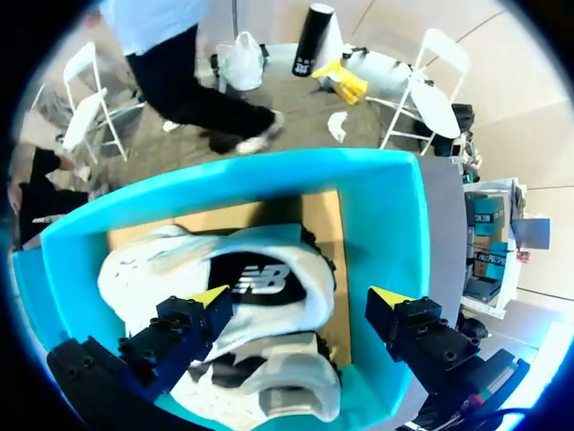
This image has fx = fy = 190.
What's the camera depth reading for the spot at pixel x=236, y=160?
8.4 cm

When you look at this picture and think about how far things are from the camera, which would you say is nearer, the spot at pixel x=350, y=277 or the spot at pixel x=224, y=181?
The spot at pixel x=224, y=181

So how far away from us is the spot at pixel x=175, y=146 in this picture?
87.8 cm

